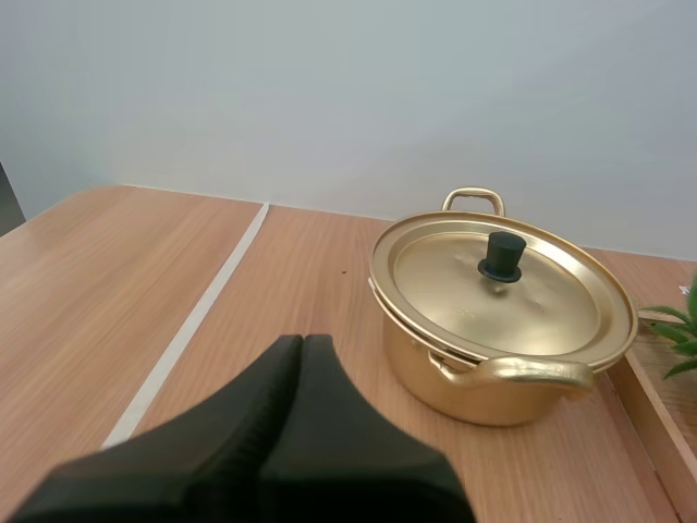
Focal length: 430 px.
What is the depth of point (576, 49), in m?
0.383
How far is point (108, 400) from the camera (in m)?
0.258
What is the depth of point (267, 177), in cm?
48.9
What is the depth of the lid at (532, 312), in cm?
28.3
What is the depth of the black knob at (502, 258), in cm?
26.9
